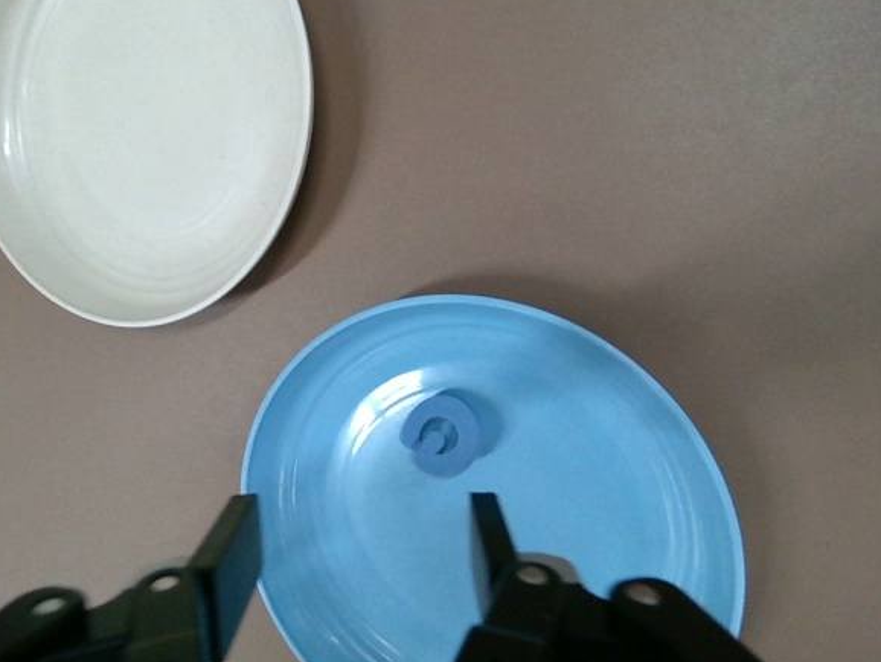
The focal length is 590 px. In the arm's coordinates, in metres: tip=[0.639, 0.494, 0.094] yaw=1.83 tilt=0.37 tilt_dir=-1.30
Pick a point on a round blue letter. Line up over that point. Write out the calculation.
Round blue letter: at (447, 435)
Where the gripper would land: (451, 422)
Offset right in the picture ≈ -0.002 m
Offset up in the picture ≈ -0.006 m
Picture right, in the arm's axes = (cos(yaw), sin(yaw)) = (cos(1.83), sin(1.83)) = (-0.256, 0.967)
Picture up, in the arm's axes = (-sin(yaw), cos(yaw)) = (-0.967, -0.256)
Move = offset right · picture right + offset up · picture up = -0.002 · (-0.256, 0.967) + (-0.006) · (-0.967, -0.256) = (0.006, 0.000) m
New position = tip + move = (0.639, 0.494) + (0.006, 0.000) = (0.645, 0.494) m
Distance to move = √(0.006² + 0.000²) = 0.006 m
Lined up before moving (within 0.02 m)? 0.006 < 0.02, so yes
